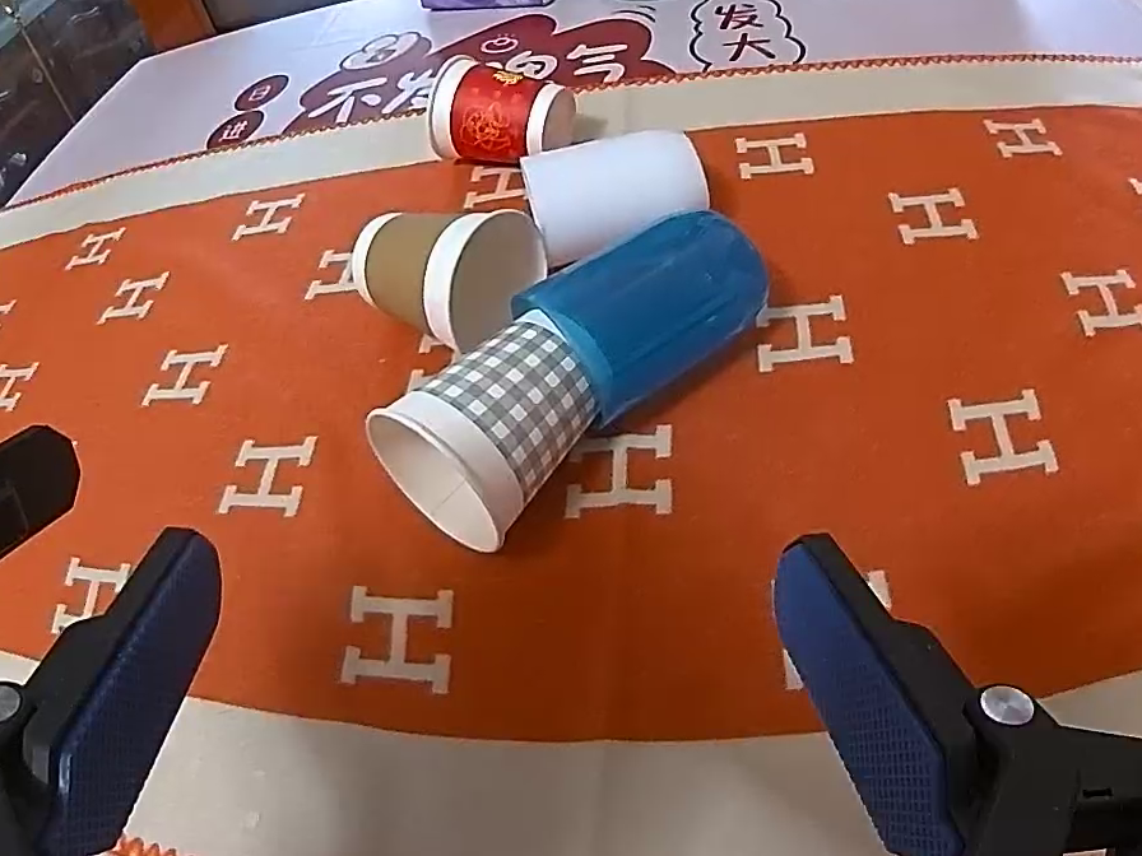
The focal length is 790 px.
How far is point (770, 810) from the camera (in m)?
0.221
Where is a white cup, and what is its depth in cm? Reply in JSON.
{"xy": [592, 198], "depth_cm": 39.3}
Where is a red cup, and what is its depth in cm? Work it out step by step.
Pixel: (493, 117)
Opposite edges: (431, 103), (572, 132)
Size in the image = sqrt((572 - 431)**2 + (132 - 103)**2) = 144 px
True size ~ 9.2 cm
Distance from the camera = focal length * true size / size in the image = 790 * 9.2 / 144 = 50.5 cm
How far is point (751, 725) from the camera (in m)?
0.245
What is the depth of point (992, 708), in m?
0.070
